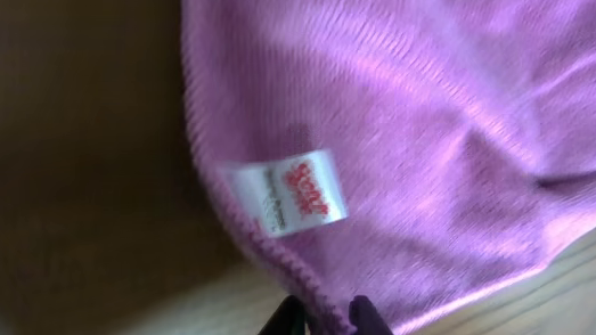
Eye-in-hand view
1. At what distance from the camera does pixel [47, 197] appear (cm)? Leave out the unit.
9.2
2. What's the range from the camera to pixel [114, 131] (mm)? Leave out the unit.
97
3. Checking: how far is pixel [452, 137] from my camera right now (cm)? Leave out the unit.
14.0
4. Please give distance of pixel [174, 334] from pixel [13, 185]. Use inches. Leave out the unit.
2.2
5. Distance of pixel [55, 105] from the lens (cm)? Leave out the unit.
9.2
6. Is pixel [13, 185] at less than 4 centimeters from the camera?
No.
